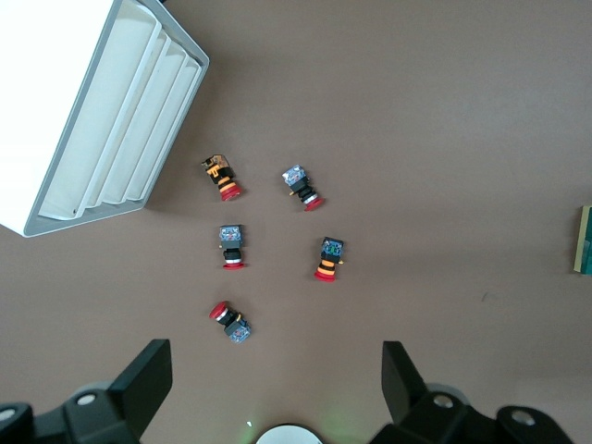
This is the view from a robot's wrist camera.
(1) Where along the depth axis is pixel x=548, y=307, counting from the camera? I need it in inches. Digits only.
Solution: 26.4
(2) What is the distance between the camera and pixel x=286, y=62? I need it in inches. Digits only.
Solution: 23.9
(3) camera to pixel x=126, y=201 distance pls
I need it in inches. Digits only.
Solution: 23.2
(4) Pixel x=154, y=51 vs pixel x=521, y=128: is the first one farther from the camera?
Solution: no
(5) What's the distance from my viewpoint to pixel x=536, y=191? I need it in inches. Digits only.
Solution: 25.0
(6) For this image, determine the depth of pixel x=554, y=66. I need it in inches. Digits only.
Solution: 23.7
(7) What's the distance between pixel x=126, y=201 and pixel x=521, y=128? I need it in inches. Digits only.
Solution: 27.0
